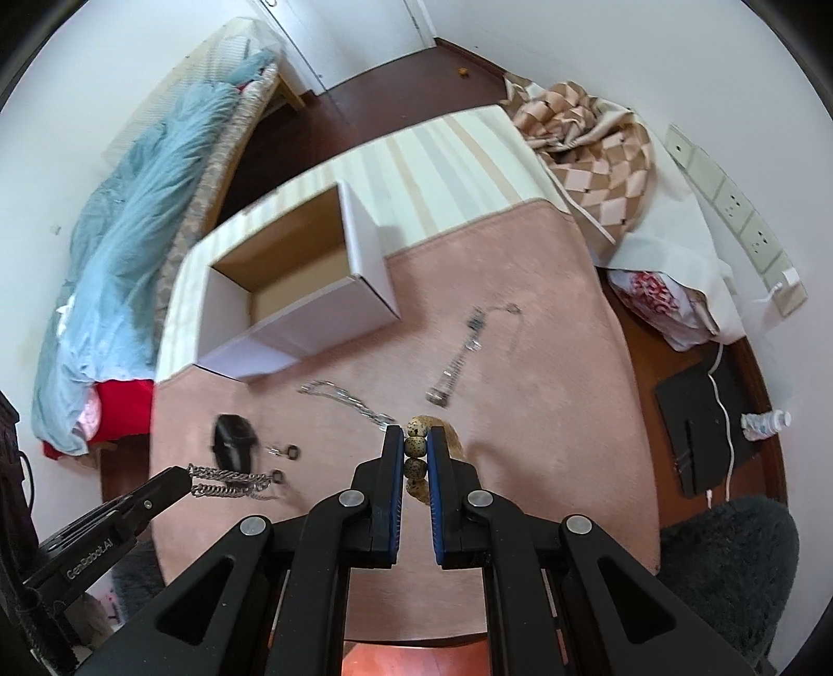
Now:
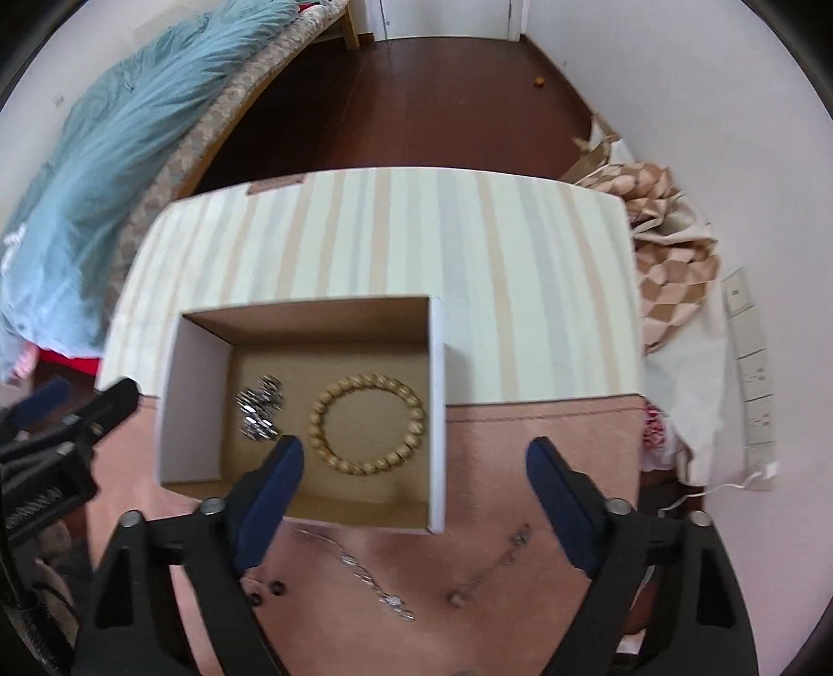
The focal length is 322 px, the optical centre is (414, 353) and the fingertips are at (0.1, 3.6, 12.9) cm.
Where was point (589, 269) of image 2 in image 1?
[471, 149]
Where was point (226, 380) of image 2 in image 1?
[247, 313]
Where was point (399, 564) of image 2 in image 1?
[379, 379]
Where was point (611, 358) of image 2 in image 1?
[506, 184]
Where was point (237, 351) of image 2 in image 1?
[253, 295]
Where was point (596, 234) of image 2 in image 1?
[473, 126]
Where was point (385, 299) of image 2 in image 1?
[311, 201]
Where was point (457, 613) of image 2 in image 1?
[447, 412]
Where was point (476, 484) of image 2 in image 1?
[423, 294]
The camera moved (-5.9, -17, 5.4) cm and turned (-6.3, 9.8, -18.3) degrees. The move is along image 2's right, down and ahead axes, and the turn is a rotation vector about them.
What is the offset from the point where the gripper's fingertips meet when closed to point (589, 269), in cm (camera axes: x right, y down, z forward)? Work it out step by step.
Match in image 1: (471, 149)
Lens distortion: too large to triangulate
Depth by eye ≈ 24.4 cm
Right of the camera ≈ 15.3 cm
Down from the camera ≈ -7.4 cm
Offset = (right, down, depth) - fingertips = (15.3, -7.4, 24.4) - (0.1, 3.6, 12.9) = (15.2, -11.0, 11.5) cm
Between the fingers? no
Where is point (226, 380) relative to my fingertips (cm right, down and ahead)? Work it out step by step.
Match in image 1: (247, 313)
Lens distortion: too large to triangulate
Depth by eye ≈ 23.3 cm
Right of the camera ≈ -15.5 cm
Down from the camera ≈ 2.2 cm
Offset = (right, down, depth) - fingertips = (-15.5, 2.2, 23.3) - (0.1, 3.6, 12.9) = (-15.6, -1.4, 10.4) cm
Between the fingers? no
